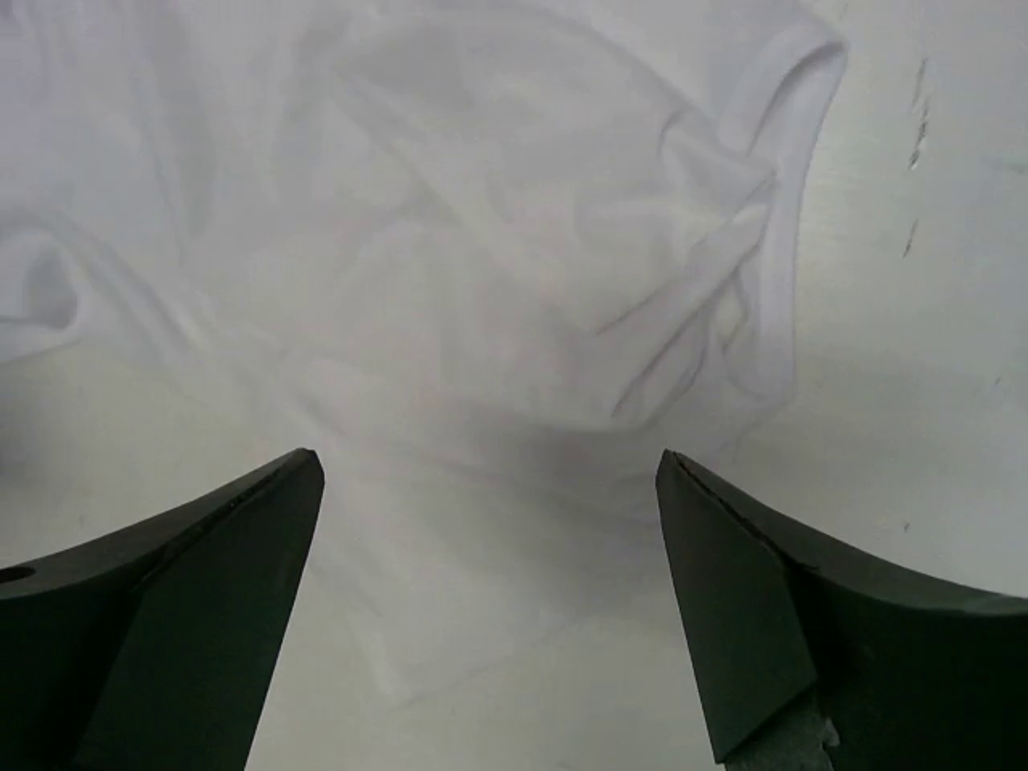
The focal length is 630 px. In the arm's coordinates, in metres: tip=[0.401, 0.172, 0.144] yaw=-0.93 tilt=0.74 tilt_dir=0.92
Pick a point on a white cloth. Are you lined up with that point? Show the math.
White cloth: at (466, 241)
Going straight down, the gripper lands at: (575, 380)
Offset right in the picture: about -0.047 m
Offset up in the picture: about 0.059 m
Picture right, in the arm's axes = (cos(yaw), sin(yaw)) = (cos(-0.93), sin(-0.93)) = (0.598, -0.802)
Picture up, in the arm's axes = (-sin(yaw), cos(yaw)) = (0.802, 0.598)
Move = offset right * picture right + offset up * picture up = -0.047 * (0.598, -0.802) + 0.059 * (0.802, 0.598) = (0.019, 0.073) m
Target = tip + move = (0.401, 0.172) + (0.019, 0.073) = (0.420, 0.245) m
Length of the move = sqrt(0.019^2 + 0.073^2) = 0.075 m
Lined up (within 0.02 m)? 0.075 >= 0.02, so no
